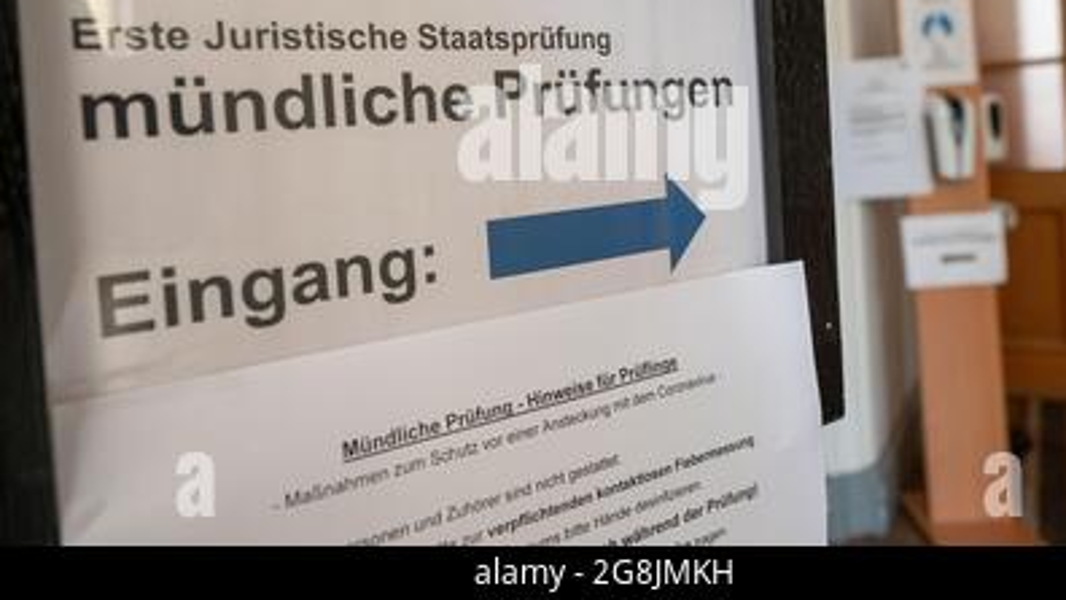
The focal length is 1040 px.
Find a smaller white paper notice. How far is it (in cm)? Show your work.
Location: (480, 431)
Endpoints: (60, 474), (814, 399)
Size in pixels = sqrt((814 - 60)^2 + (474 - 399)^2) = 758 px
Actual size ≈ 20.5 cm
Depth = focal length * actual size / size in pixels = 1040 * 20.5 / 758 = 28.1 cm
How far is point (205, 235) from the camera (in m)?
0.266
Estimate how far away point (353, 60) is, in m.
0.276
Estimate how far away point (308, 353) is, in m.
0.271
